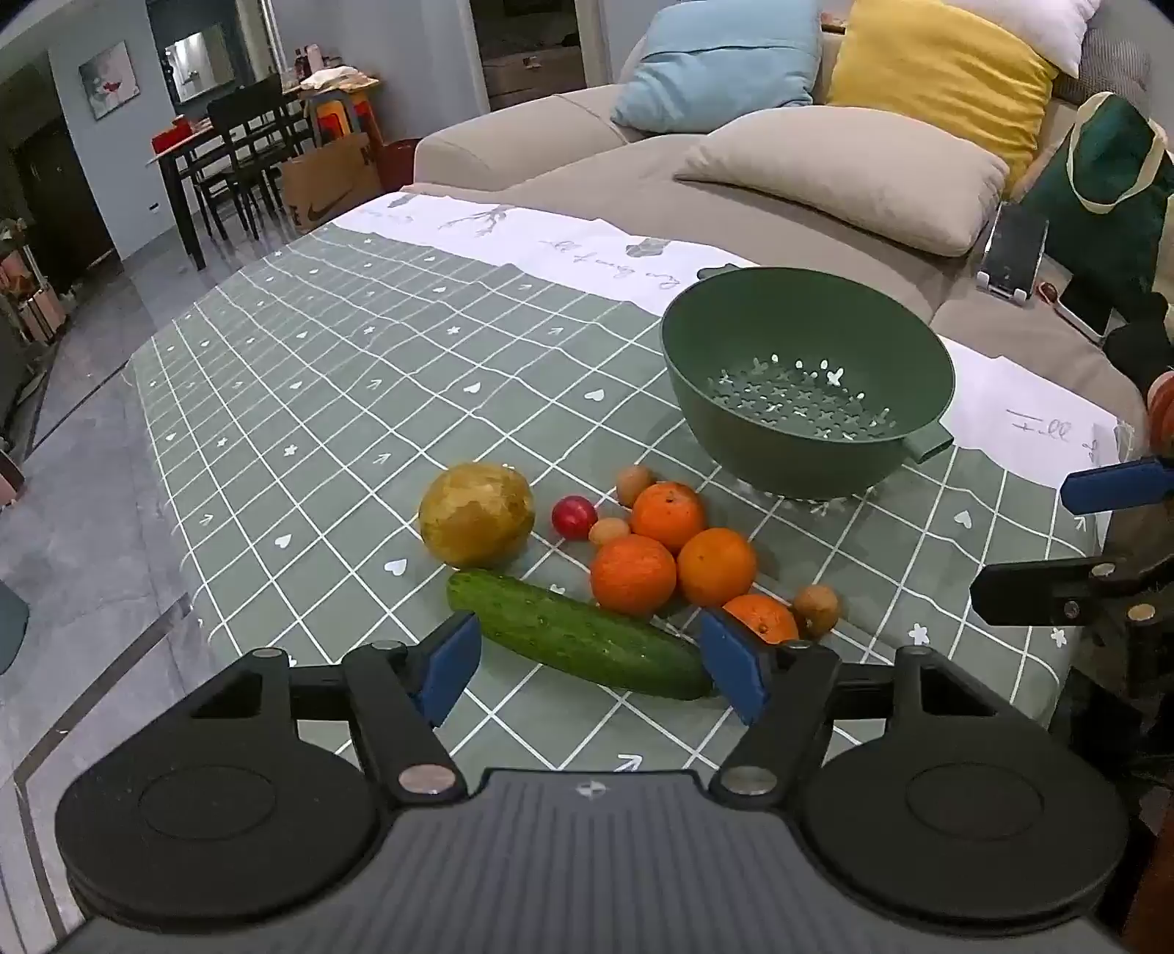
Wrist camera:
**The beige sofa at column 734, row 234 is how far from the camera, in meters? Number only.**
0.599

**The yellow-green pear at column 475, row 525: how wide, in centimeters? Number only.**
6.7

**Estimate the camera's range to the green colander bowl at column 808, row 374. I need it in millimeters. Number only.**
410

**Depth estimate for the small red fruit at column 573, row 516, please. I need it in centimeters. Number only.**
32.0

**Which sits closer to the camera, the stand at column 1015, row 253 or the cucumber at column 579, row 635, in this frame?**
cucumber

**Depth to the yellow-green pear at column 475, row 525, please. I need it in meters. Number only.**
0.289

